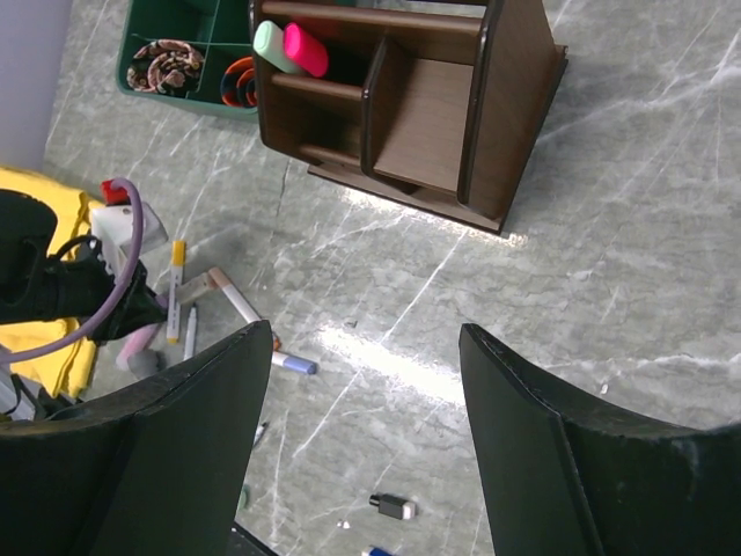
Question for the scene: gripper goes 100 mm ahead in its facing direction — is the bright pink marker @ (305, 51) still beyond it?
=> yes
gripper to the bright pink marker @ (305, 51): go left or go right?
=> left
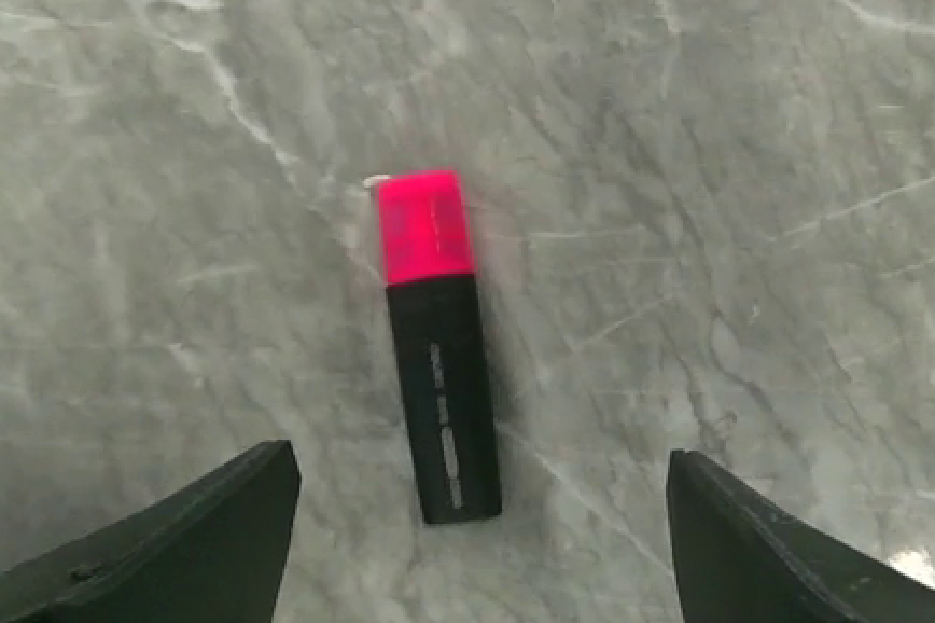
Question for the scene: gripper goes 49 mm ahead in its facing direction — is the pink-and-black marker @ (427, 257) still beyond it?
=> yes
gripper to the pink-and-black marker: go left or go right?
=> left
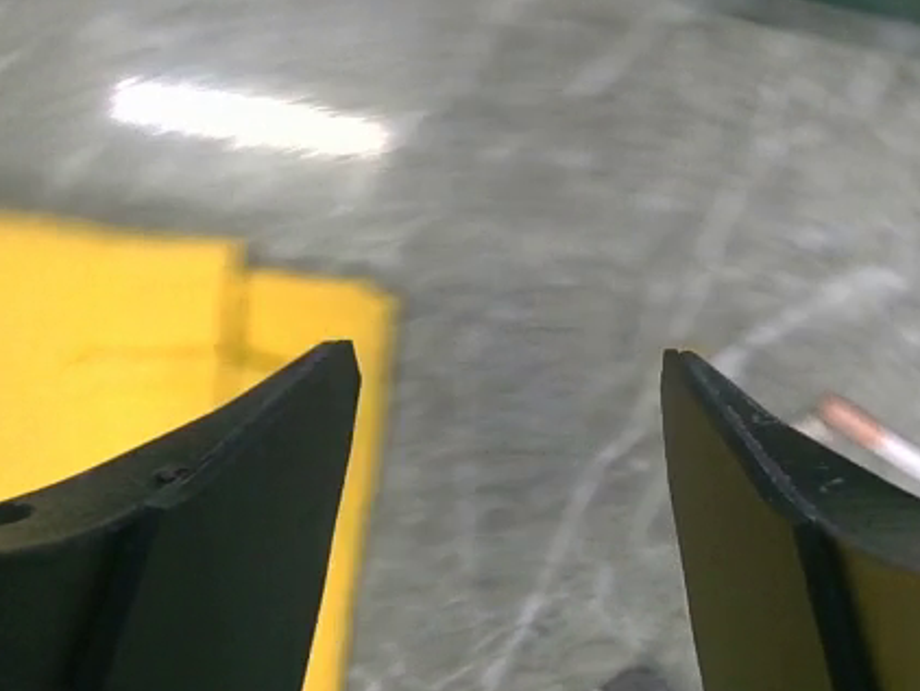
Question for the scene: gripper goes 50 mm ahead in its facing direction — is the yellow cloth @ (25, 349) still beyond it?
=> yes
gripper to the yellow cloth: go left or go right?
=> left
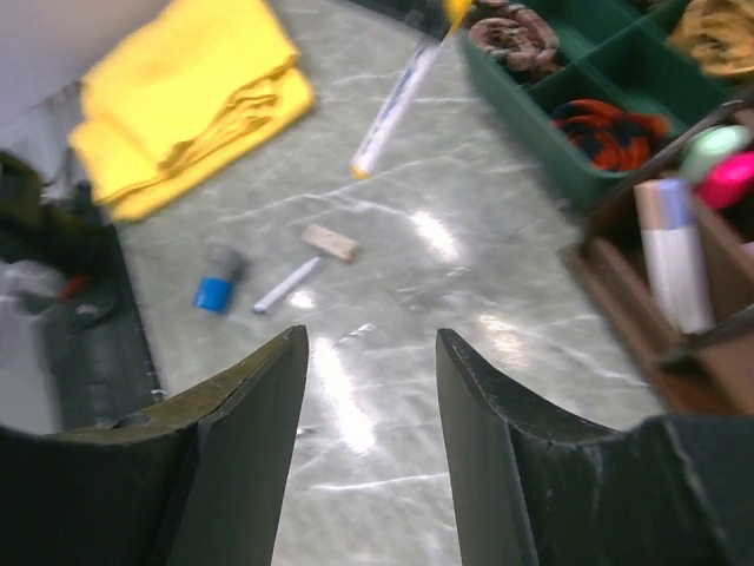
Question for the scene: gripper goes 200 mm ahead in its facing direction — is the pink highlighter still beyond it?
=> no
gripper to the pink highlighter: go left or go right?
=> right
